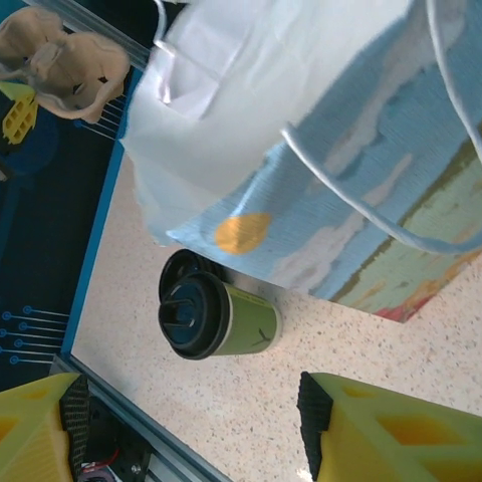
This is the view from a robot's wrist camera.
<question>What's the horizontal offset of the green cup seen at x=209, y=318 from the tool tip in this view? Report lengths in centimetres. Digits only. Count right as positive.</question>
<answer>+1.8</answer>
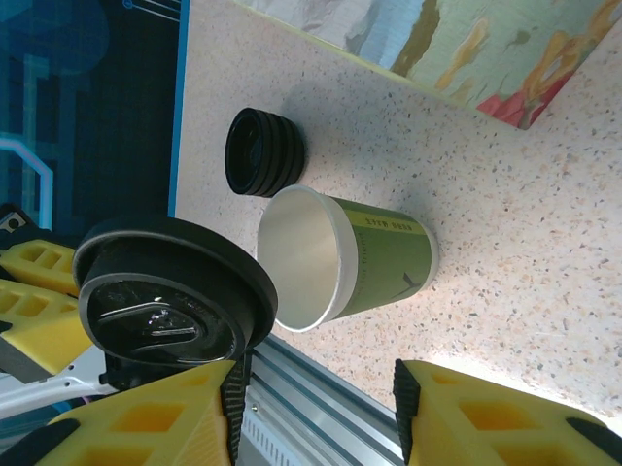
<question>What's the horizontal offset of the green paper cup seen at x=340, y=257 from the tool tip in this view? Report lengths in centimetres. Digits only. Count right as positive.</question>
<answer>+1.3</answer>
